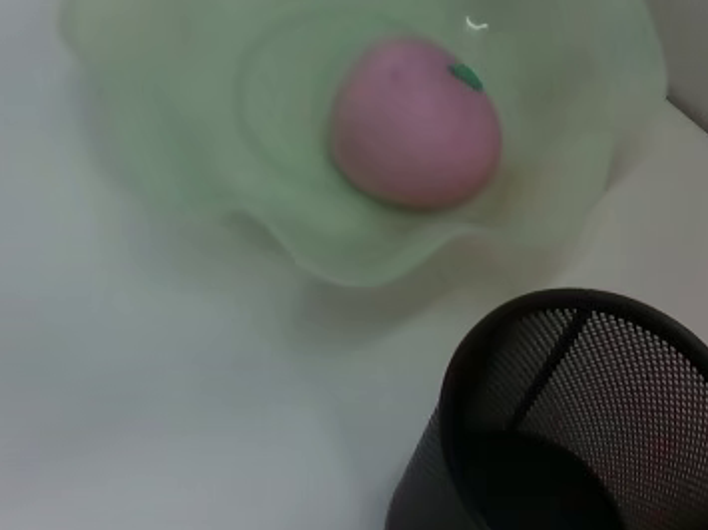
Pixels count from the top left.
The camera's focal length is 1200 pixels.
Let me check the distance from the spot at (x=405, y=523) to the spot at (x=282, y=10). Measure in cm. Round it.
23 cm
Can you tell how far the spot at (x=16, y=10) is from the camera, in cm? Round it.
48 cm
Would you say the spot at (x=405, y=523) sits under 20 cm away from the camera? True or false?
False
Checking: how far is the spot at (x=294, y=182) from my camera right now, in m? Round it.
0.45 m
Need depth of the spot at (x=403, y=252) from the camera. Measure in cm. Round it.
40 cm
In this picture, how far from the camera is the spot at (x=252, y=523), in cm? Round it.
39 cm
